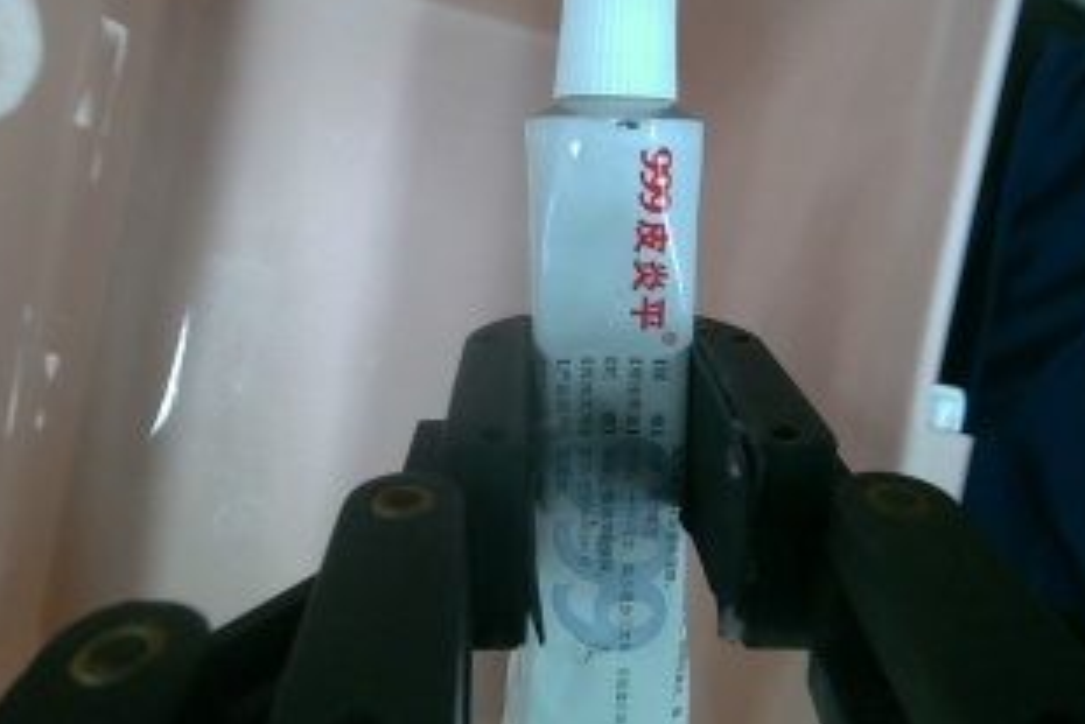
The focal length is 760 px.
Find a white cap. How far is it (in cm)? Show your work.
Pixel: (614, 61)
Endpoints: (560, 24), (672, 28)
Span in pixels = sqrt((672 - 560)^2 + (28 - 24)^2) = 112 px
Actual span ≈ 1.4 cm
Distance = focal length * actual span / span in pixels = 760 * 1.4 / 112 = 9.5 cm
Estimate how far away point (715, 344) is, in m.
0.098
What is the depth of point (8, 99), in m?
0.184
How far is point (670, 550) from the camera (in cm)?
9.8
